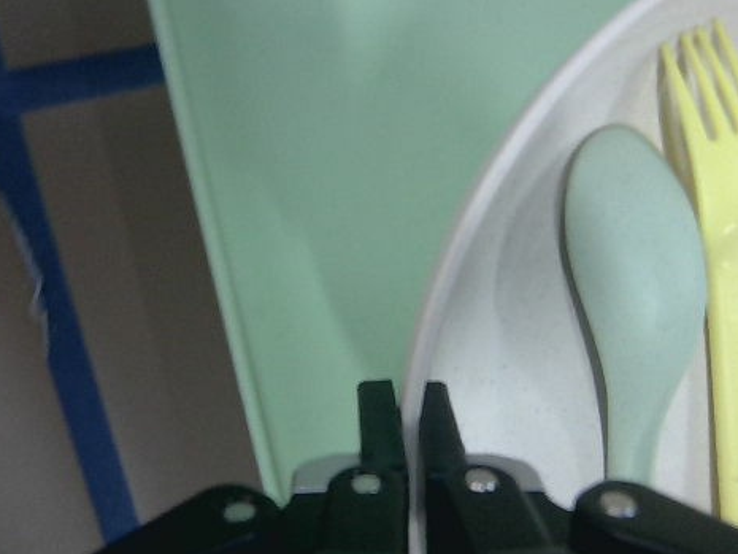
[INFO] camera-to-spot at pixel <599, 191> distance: 7.4 inches
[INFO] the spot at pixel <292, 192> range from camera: 8.4 inches
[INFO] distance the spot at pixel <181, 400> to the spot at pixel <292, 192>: 2.7 inches
